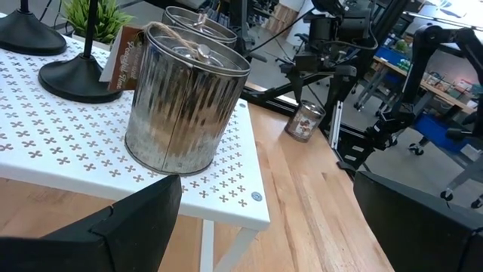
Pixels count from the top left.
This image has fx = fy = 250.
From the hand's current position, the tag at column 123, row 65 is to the left.
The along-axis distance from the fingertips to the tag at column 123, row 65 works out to eighty-five millimetres.
